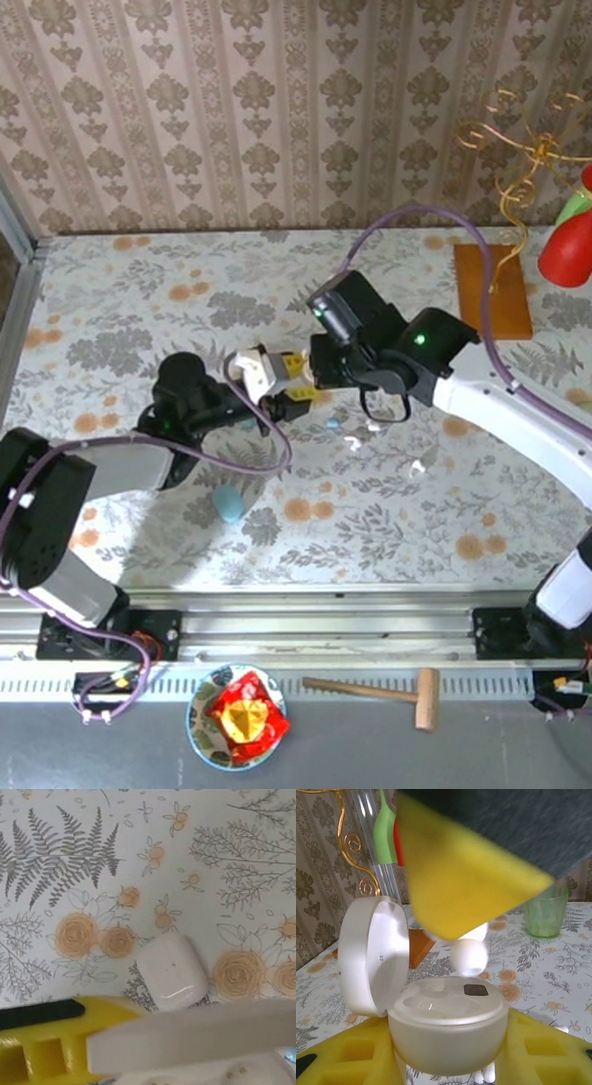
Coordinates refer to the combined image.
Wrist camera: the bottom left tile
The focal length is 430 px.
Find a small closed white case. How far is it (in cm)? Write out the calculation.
Position in the image: (172, 971)
Edges: (145, 985), (199, 958)
Span in the image = √((199 - 145)² + (985 - 958)²) = 60 px
Actual span ≈ 4.6 cm
Depth = focal length × actual span / span in the image = 430 × 4.6 / 60 = 33.0 cm
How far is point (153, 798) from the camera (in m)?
0.376
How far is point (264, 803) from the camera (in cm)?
34.9
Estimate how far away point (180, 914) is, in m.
0.351
